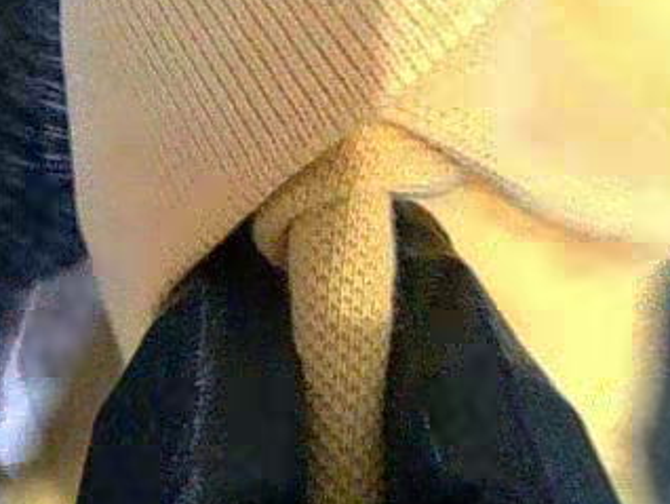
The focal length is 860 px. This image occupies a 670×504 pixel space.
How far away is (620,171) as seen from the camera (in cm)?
12.0

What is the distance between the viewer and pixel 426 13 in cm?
6.5

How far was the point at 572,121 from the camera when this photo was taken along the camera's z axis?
0.111m

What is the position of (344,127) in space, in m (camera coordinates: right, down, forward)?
(0.001, -0.010, 0.068)

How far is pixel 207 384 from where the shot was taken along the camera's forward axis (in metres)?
0.062

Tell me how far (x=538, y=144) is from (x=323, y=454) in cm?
5.0

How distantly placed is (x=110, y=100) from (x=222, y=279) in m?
0.020

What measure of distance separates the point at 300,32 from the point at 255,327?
0.024 metres

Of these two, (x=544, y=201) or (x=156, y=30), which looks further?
(x=544, y=201)

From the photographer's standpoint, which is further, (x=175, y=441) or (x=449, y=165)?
(x=449, y=165)

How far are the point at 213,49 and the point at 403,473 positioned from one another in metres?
0.036

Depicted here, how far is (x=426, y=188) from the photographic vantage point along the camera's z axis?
8.1 cm

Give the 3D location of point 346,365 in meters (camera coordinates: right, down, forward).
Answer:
(0.001, 0.009, 0.068)

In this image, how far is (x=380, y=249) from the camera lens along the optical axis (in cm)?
7.1

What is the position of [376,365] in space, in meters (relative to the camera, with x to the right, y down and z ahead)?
(0.003, 0.009, 0.069)

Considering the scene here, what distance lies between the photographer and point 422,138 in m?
0.077

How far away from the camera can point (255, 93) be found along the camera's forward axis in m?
0.068

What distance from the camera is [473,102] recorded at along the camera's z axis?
8.0 cm
